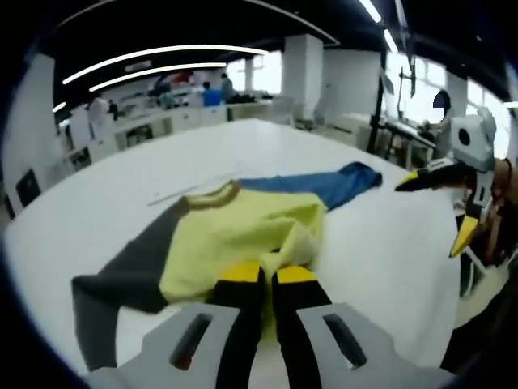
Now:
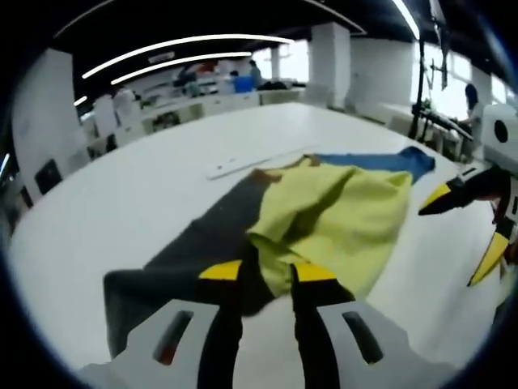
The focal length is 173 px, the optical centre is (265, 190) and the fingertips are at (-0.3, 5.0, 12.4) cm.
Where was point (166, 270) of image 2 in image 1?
[120, 276]
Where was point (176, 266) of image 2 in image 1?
[128, 274]
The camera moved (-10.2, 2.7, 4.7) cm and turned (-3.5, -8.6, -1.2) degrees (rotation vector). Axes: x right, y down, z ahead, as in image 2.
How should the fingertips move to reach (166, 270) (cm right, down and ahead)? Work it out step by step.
In image 1: (120, 276)
Lens distortion: too large to triangulate
Depth by eye ~ 14.1 cm
Right of the camera ~ -10.1 cm
Down from the camera ~ 8.2 cm
From the fingertips = (right, down, depth) - fingertips = (-10.1, 8.2, 14.1) - (-0.3, 5.0, 12.4) = (-9.8, 3.2, 1.7) cm
Would closing now pinch that exact spot? no
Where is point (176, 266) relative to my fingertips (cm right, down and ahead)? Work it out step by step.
In image 1: (128, 274)
Lens distortion: too large to triangulate
Depth by eye ~ 15.2 cm
Right of the camera ~ -9.4 cm
Down from the camera ~ 8.0 cm
From the fingertips = (right, down, depth) - fingertips = (-9.4, 8.0, 15.2) - (-0.3, 5.0, 12.4) = (-9.1, 3.0, 2.8) cm
Would closing now pinch that exact spot? no
